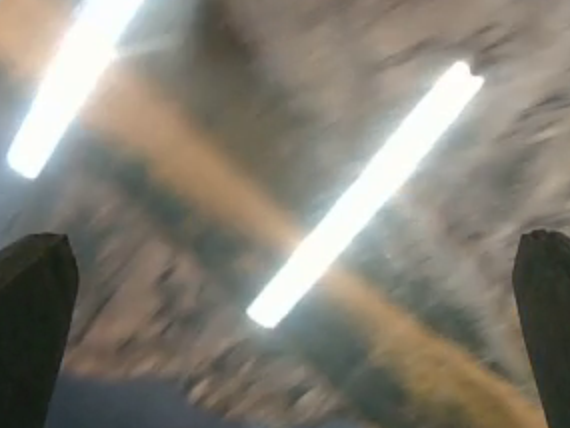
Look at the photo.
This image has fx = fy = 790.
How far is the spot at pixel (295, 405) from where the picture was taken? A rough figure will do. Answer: Approximately 0.25 metres.
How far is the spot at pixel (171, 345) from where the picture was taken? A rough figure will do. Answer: Approximately 0.24 metres.
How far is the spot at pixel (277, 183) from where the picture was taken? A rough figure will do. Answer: Approximately 0.21 metres.
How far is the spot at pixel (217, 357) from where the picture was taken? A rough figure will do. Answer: Approximately 0.24 metres.
